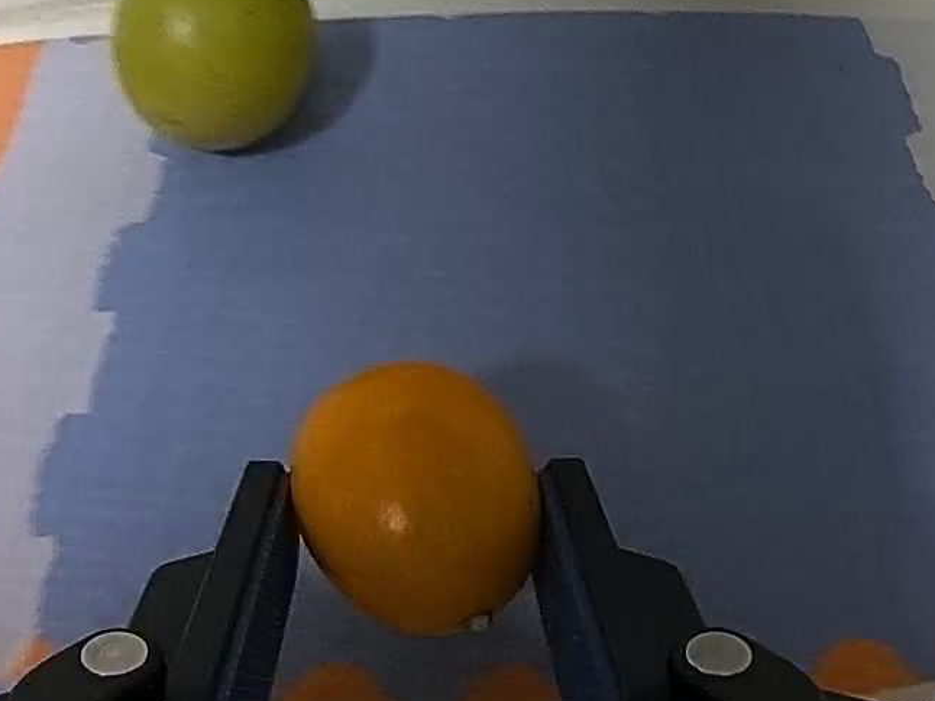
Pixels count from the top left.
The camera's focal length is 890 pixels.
Any idea how wide the small orange located at 411,480 is? Give it in cm. Tell me briefly.
Answer: 3.1 cm wide.
How far does the small orange located at 411,480 sit from the green apple located at 210,35? Give it in cm. Tell me briefly.
Answer: Looks like 11.7 cm.
Range to the small orange located at 411,480? Give it in cm. Tell me briefly.
Answer: It's 10.5 cm away.
Need depth of the green apple located at 210,35 from the camera. Give it in cm. Tell me briefly.
Answer: Around 18.5 cm.
